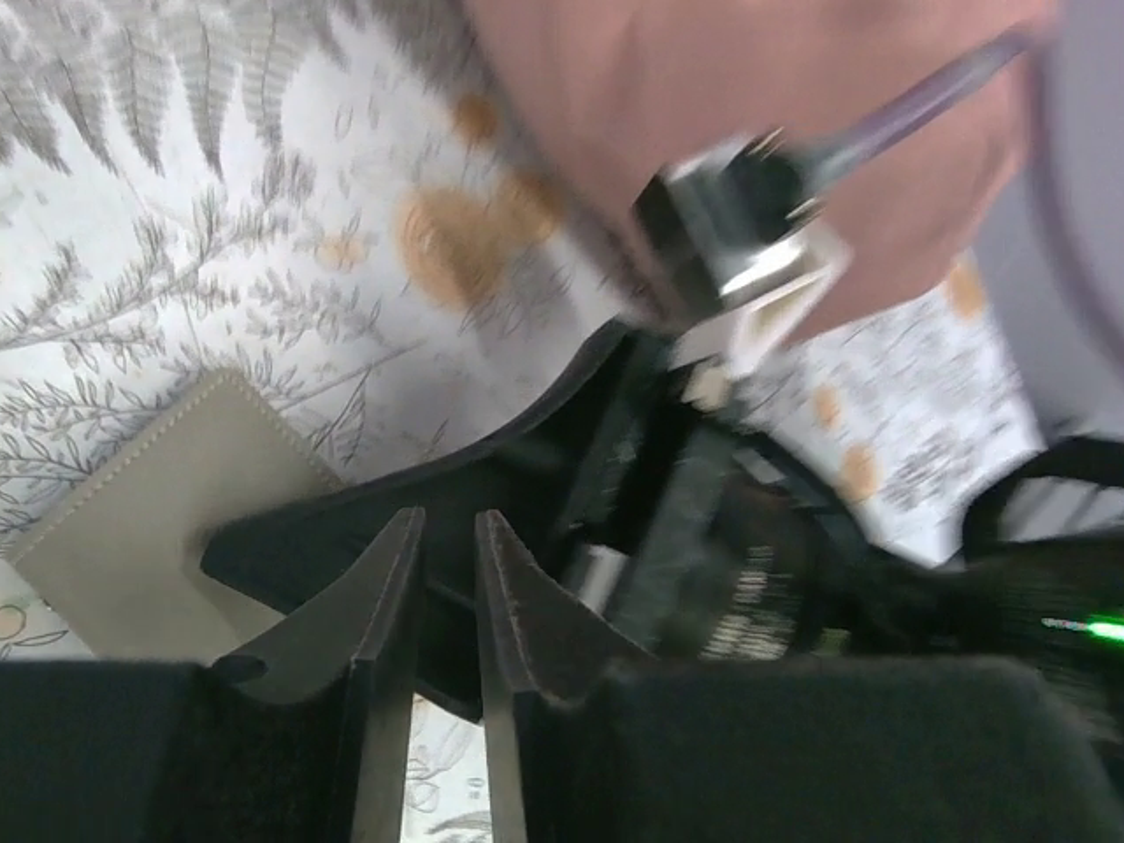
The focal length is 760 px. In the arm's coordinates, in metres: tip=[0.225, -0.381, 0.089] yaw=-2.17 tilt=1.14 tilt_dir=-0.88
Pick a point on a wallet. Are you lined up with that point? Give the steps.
Wallet: at (218, 464)
Where the gripper would land if lowered straight down: (298, 540)
Gap right in the image ≈ -0.026 m
Gap up in the image ≈ 0.020 m
Image right, in the arm's axes = (cos(yaw), sin(yaw)) = (cos(-2.17), sin(-2.17)) = (-0.564, -0.826)
Image up, in the arm's axes = (-sin(yaw), cos(yaw)) = (0.826, -0.564)
Move = gap right * image right + gap up * image up = -0.026 * (-0.564, -0.826) + 0.020 * (0.826, -0.564) = (0.031, 0.010) m
Goal = tip + move = (0.225, -0.381) + (0.031, 0.010) = (0.256, -0.371) m
Distance to move = sqrt(0.031^2 + 0.010^2) = 0.033 m
Lined up (within 0.02 m)? 0.033 >= 0.02, so no
